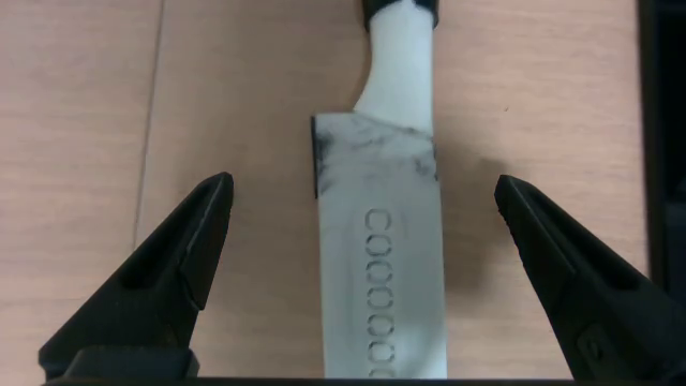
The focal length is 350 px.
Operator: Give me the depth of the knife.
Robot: 4.9 inches
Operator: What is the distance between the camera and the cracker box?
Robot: This image doesn't seem to have a cracker box in it.
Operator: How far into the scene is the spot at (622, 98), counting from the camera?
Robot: 6.1 inches
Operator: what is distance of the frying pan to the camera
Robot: There isn't a frying pan in this view.
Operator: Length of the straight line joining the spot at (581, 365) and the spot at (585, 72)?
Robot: 5.2 inches
